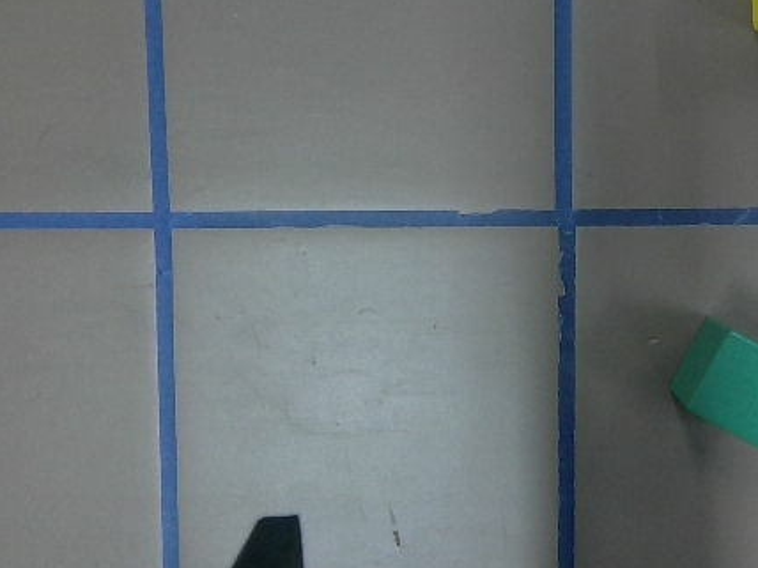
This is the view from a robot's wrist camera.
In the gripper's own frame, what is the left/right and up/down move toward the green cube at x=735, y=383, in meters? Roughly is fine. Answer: 0.12 m to the right; 0.05 m down.
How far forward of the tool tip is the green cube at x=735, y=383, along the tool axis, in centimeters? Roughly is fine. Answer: About 27 cm.
